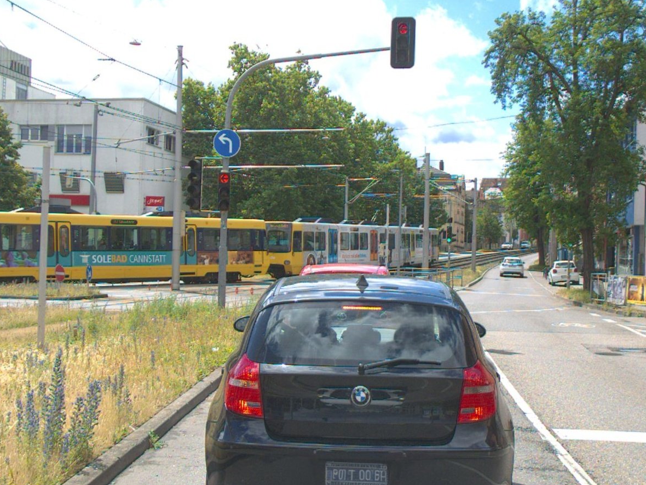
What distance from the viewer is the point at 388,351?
4.91 metres

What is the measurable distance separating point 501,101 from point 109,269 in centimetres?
2029

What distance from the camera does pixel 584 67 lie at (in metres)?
35.4

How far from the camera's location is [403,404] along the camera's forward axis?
4.35 m

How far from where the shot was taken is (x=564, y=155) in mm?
38968

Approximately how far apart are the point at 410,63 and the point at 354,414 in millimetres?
15180

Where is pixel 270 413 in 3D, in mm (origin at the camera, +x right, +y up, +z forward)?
(-264, -824, 4452)

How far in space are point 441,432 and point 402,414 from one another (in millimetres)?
223

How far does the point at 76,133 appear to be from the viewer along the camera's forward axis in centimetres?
7003

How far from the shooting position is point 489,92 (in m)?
38.8

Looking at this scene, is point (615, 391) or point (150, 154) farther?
point (150, 154)

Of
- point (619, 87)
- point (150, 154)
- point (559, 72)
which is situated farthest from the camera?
point (150, 154)

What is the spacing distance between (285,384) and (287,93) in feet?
235

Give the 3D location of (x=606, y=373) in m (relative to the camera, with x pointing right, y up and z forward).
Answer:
(4.07, -1.79, 12.67)

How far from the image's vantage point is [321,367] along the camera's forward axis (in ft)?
14.5

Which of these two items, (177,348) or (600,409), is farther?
(177,348)

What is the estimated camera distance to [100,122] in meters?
69.4

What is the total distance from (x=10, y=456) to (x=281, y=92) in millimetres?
69987

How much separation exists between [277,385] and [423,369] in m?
0.73

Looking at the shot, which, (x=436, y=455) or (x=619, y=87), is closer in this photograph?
(x=436, y=455)

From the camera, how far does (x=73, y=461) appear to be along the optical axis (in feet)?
18.8

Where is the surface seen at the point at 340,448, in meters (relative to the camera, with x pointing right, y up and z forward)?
(0.08, -0.95, 4.24)

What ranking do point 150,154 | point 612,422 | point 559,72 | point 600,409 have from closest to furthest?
point 612,422 → point 600,409 → point 559,72 → point 150,154
